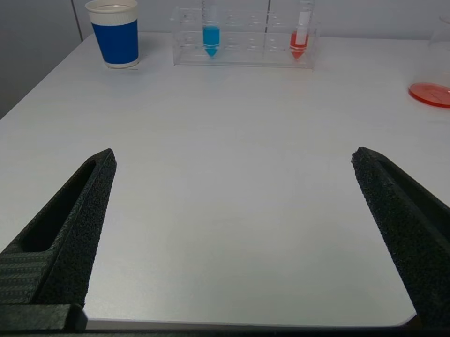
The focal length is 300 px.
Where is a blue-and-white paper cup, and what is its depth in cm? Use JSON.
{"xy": [120, 52], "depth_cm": 48.7}
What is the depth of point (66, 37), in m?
0.697
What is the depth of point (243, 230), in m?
0.262
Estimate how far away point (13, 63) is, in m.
0.747
